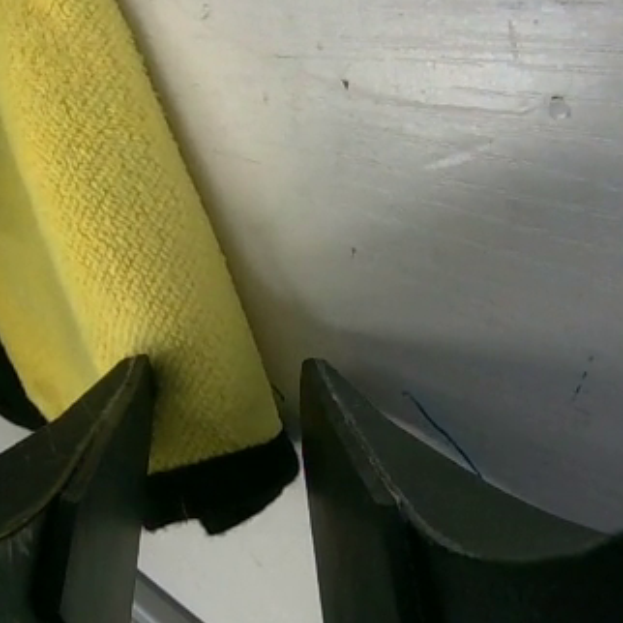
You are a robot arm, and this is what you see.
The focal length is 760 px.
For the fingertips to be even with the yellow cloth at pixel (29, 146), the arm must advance 35 millimeters.
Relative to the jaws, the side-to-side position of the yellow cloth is 39 millimeters to the left.
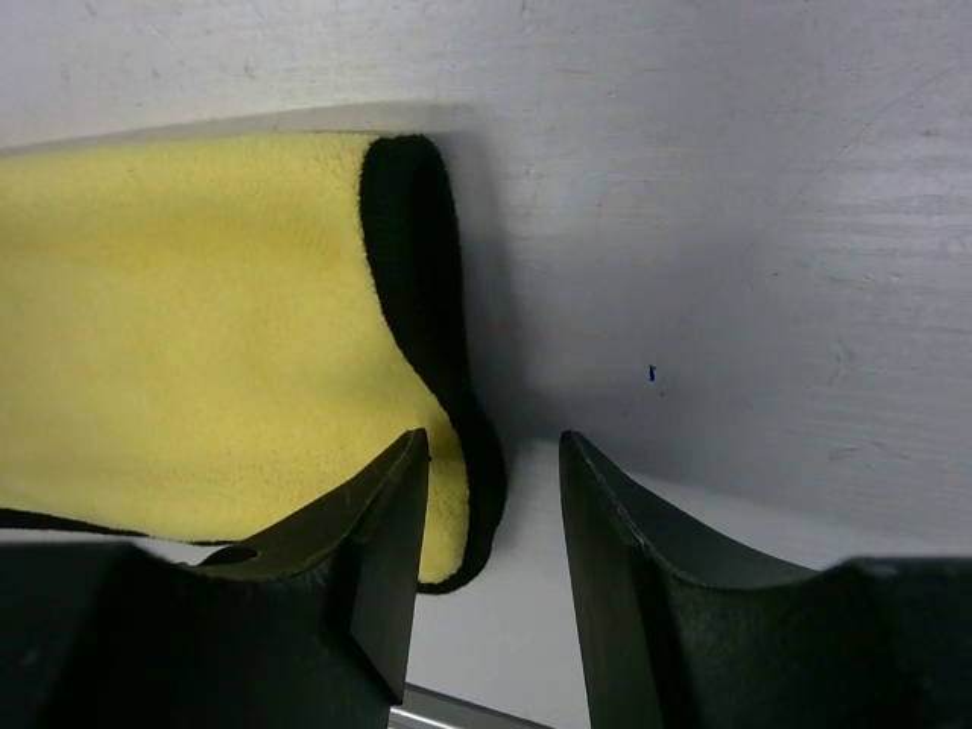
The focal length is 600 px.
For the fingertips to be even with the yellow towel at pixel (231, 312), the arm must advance 30 millimeters.
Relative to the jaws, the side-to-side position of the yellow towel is 69 millimeters to the left.
